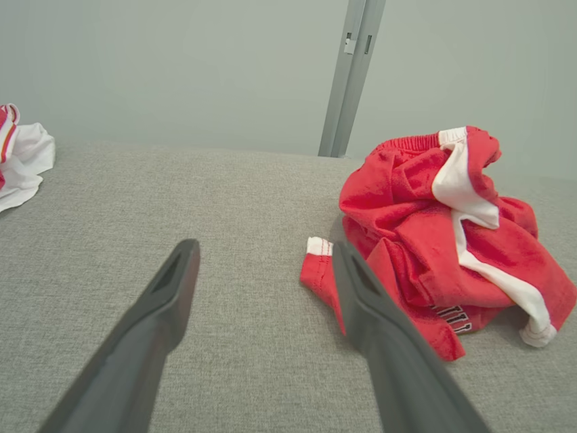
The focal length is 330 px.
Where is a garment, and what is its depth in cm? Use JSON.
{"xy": [443, 236], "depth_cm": 21.3}
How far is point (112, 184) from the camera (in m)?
0.333
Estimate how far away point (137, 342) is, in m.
0.069
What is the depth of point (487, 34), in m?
0.665
